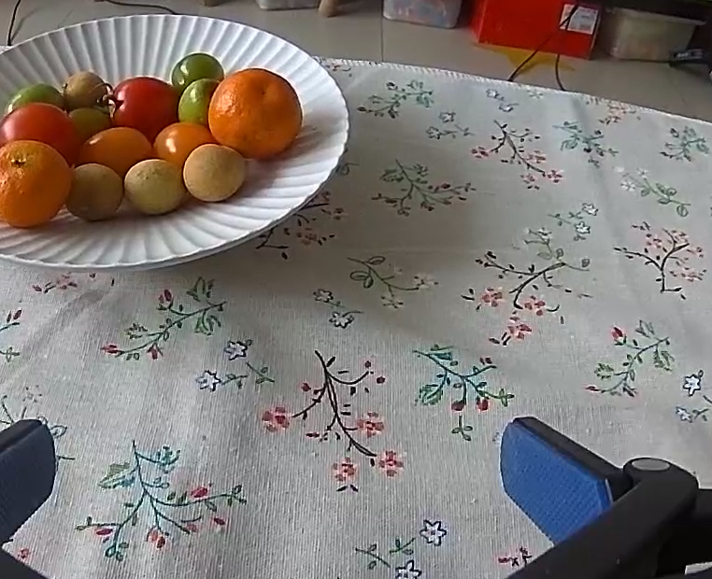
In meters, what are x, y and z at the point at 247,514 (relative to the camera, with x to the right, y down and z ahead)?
(-0.035, 0.075, 0.222)

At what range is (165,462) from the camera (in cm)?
22.8

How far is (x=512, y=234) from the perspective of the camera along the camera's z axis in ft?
1.107

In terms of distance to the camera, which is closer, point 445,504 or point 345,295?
point 445,504

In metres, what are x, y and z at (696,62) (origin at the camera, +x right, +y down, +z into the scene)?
(0.676, -0.431, 1.191)

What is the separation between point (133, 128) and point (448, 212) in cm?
16.0

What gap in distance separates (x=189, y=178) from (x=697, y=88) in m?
1.220

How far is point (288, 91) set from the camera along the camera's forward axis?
0.294 meters

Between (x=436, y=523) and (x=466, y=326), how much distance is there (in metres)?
0.092

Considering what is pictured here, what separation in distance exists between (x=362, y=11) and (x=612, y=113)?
90.4 cm

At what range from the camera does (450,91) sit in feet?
1.365

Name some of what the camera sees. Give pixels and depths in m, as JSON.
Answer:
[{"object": "white ribbed bowl", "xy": [134, 236], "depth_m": 0.273}, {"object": "floral tablecloth", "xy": [377, 302], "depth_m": 0.294}]

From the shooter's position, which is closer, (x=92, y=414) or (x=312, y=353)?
(x=92, y=414)

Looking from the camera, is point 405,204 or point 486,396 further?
point 405,204

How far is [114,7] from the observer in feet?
3.763

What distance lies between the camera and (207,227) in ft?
0.896

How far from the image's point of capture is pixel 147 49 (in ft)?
1.187

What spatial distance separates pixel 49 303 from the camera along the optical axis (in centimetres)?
26.8
